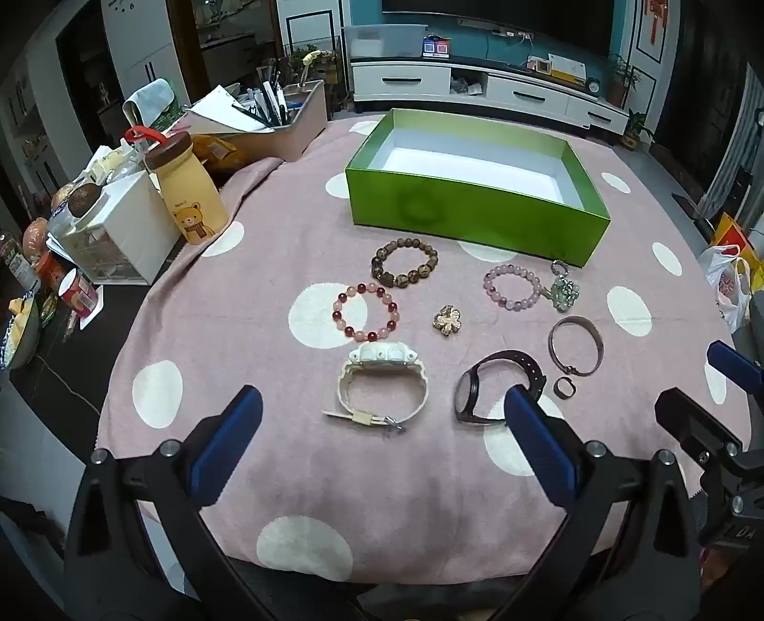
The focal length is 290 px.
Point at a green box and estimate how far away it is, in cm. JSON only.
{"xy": [492, 201], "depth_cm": 25.1}
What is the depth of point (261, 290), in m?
0.276
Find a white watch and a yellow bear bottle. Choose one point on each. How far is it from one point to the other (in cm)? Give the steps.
White watch: at (394, 357), depth ≈ 19.1 cm
Yellow bear bottle: at (189, 192), depth ≈ 27.4 cm
Difference across the image ≈ 28.6 cm
Depth difference = 27.4 - 19.1 = 8.3 cm
Distance = √(difference across the image² + depth difference²) = √(28.6² + 8.3²) = 29.8 cm
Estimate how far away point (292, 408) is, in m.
0.209
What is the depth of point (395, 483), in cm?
17.6
